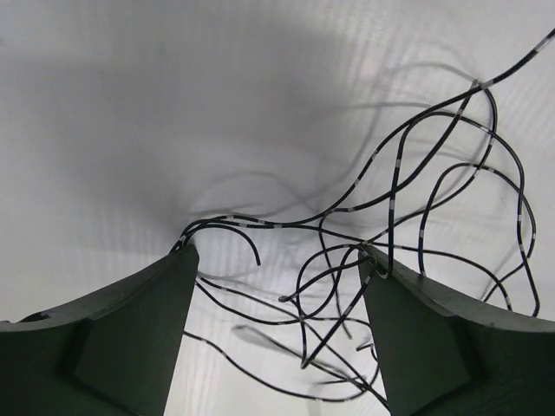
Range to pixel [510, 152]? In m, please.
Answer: 0.13
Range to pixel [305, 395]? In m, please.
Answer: 0.23
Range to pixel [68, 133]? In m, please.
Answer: 0.12
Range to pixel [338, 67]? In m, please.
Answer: 0.11
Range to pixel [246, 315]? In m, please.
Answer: 0.18
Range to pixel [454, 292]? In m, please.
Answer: 0.09
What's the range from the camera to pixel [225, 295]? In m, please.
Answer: 0.17
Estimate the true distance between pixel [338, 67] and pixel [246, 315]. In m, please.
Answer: 0.13
